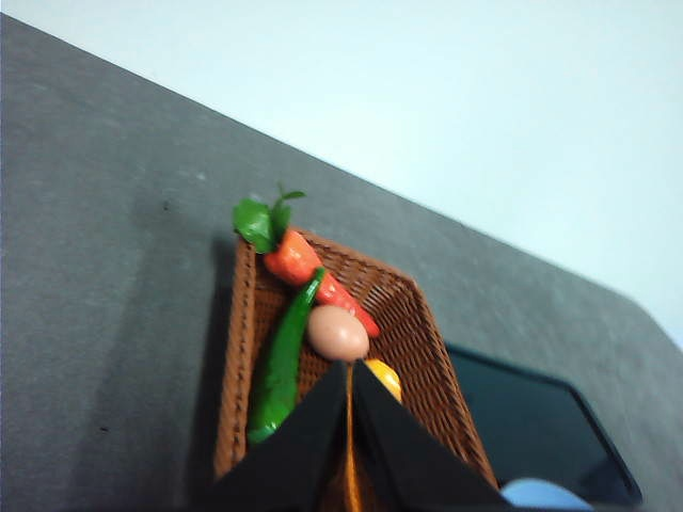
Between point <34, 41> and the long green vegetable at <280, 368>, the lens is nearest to the long green vegetable at <280, 368>.
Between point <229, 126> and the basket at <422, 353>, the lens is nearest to the basket at <422, 353>.
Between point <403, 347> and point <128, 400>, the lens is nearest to point <128, 400>.
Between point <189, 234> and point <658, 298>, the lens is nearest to point <189, 234>.
